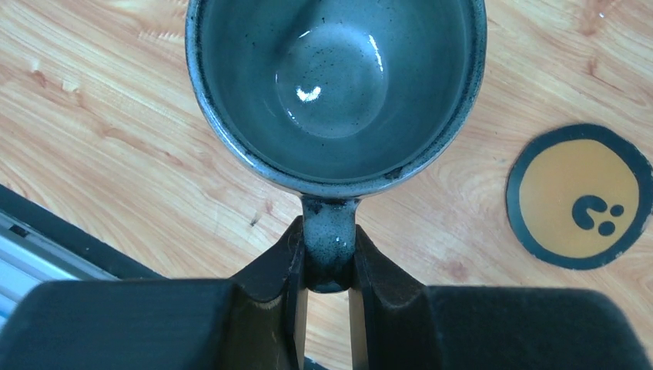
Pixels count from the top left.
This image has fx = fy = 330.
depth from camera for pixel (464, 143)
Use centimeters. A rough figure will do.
20 cm or so.
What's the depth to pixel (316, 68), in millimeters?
Roughly 119 mm from the viewpoint.
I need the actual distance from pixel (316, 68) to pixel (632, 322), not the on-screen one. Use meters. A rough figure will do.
0.26 m
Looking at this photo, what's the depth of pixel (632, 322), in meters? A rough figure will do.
About 0.21 m.
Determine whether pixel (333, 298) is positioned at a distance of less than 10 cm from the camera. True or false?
False.
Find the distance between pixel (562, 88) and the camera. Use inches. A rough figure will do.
7 in.
